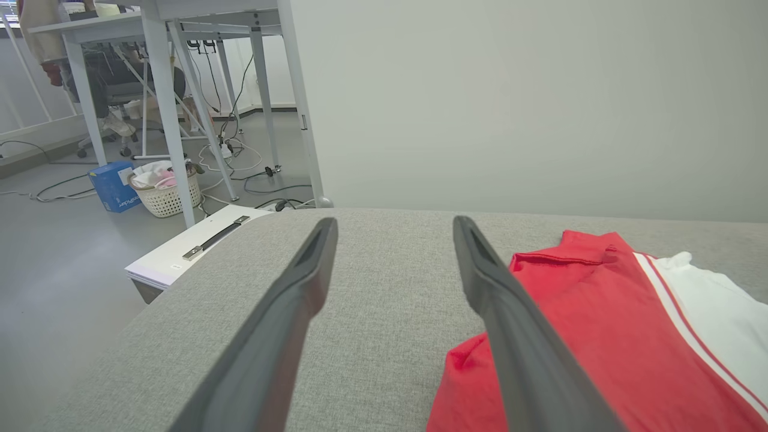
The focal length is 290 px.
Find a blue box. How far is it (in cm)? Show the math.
Location: (118, 197)
Edge pixels: (108, 164), (124, 210)
Size in the image = sqrt((124 - 108)^2 + (210 - 164)^2) = 49 px
Actual size ≈ 21.7 cm
Depth = focal length * actual size / size in the image = 290 * 21.7 / 49 = 128.4 cm
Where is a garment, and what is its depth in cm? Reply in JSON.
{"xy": [660, 326], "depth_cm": 21.6}
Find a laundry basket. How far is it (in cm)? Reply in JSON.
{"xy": [161, 200], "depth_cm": 120.5}
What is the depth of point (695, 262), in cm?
30.5
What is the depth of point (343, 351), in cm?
24.5
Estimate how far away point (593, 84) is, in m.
0.506
